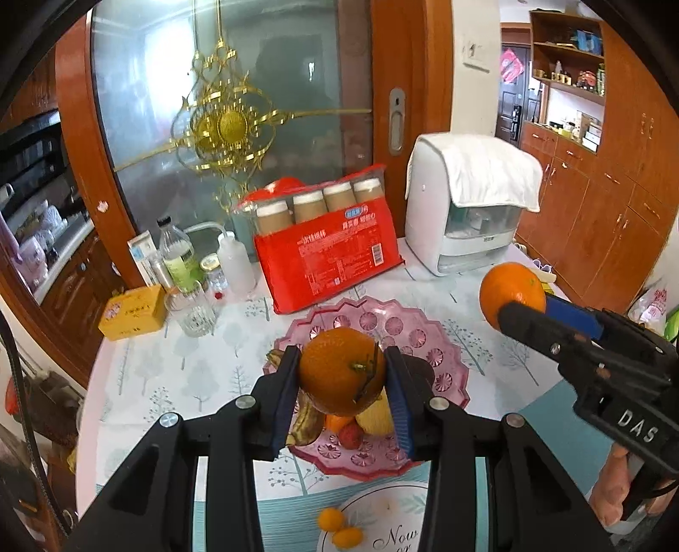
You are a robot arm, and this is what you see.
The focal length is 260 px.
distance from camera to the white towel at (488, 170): 15.1 inches.
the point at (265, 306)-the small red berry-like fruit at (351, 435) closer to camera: The small red berry-like fruit at (351, 435).
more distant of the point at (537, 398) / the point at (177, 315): The point at (177, 315).
